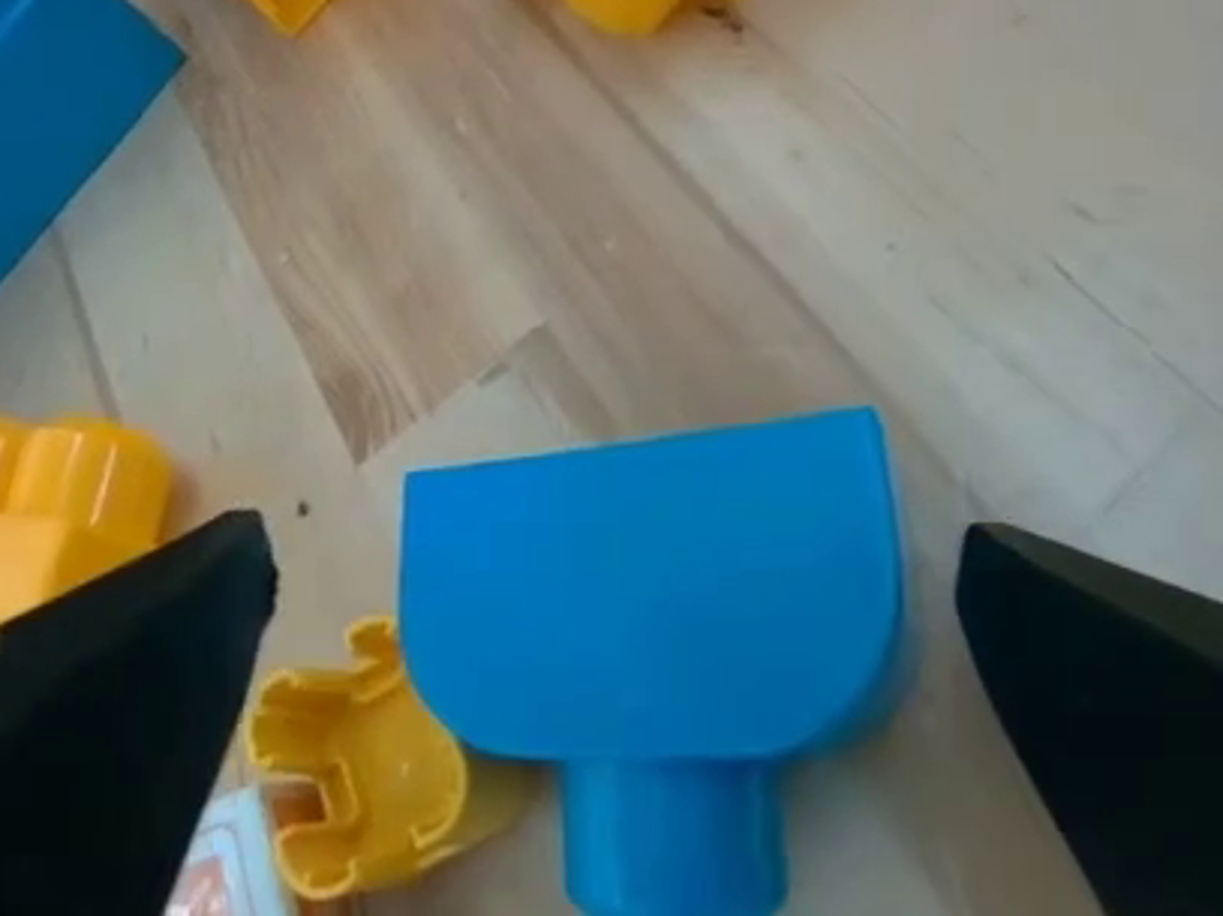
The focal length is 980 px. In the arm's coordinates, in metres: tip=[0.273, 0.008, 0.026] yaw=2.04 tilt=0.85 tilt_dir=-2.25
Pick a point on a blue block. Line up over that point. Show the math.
Blue block: at (653, 602)
Spot straight below the gripper: (636, 566)
Error right in the picture: about 0.002 m
Error up in the picture: about -0.004 m
Picture right, in the arm's axes = (cos(yaw), sin(yaw)) = (cos(2.04), sin(2.04)) = (-0.452, 0.892)
Picture up, in the arm's axes = (-sin(yaw), cos(yaw)) = (-0.892, -0.452)
Move = error right * picture right + error up * picture up = 0.002 * (-0.452, 0.892) + (-0.004) * (-0.892, -0.452) = (0.003, 0.004) m
New position = tip + move = (0.273, 0.008) + (0.003, 0.004) = (0.276, 0.012) m
Distance to move = sqrt(0.003^2 + 0.004^2) = 0.005 m
Lined up before the move (within 0.02 m)? 0.005 < 0.02, so yes
